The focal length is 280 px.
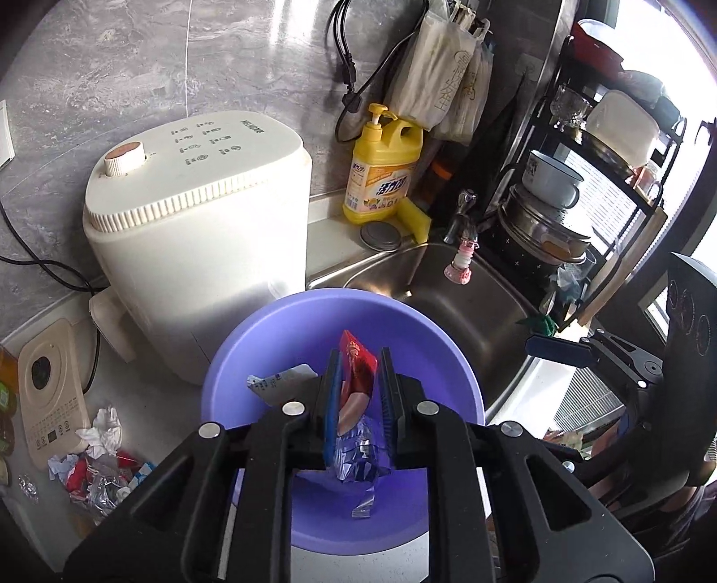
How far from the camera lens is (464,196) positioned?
0.48 meters

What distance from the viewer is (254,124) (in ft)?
0.70

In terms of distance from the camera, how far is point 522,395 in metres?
0.36

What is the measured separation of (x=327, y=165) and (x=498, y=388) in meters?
0.49

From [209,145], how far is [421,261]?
493 millimetres

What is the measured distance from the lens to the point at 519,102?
40.3 centimetres

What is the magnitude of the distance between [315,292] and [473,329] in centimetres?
49.1

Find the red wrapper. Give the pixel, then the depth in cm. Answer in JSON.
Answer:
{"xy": [357, 372], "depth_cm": 13.0}

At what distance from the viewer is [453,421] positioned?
7.1 cm

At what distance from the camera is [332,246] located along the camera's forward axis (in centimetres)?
49.3

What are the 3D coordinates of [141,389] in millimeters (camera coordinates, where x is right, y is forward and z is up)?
(-283, 259, -133)

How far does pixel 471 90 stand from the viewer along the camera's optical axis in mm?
397

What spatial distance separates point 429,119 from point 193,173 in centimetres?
41.8

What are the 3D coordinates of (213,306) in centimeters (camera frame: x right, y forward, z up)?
(-11.5, 19.8, -1.5)

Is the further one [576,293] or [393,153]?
[576,293]

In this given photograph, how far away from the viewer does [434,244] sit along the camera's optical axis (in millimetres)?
557

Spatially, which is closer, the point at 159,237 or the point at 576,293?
the point at 159,237
